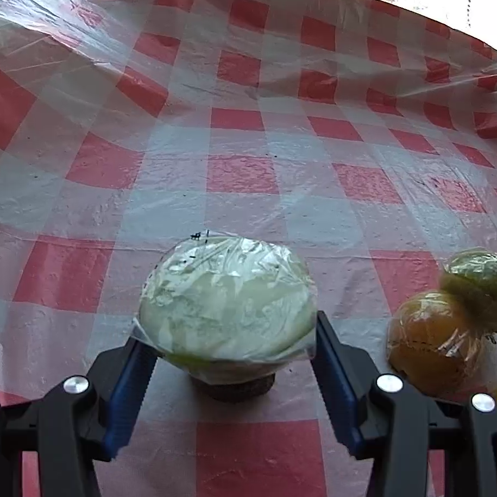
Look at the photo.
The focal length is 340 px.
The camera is 15.4 cm above the tabletop.
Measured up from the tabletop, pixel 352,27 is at 10.1 cm.
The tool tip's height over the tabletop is 3.8 cm.
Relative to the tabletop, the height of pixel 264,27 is 7.9 cm.
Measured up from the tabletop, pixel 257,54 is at 4.4 cm.
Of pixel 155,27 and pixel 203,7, pixel 155,27 is lower.
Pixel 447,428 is 8.6 cm above the tabletop.
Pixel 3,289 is 0.0 cm above the tabletop.
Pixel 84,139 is 2.1 cm above the tabletop.
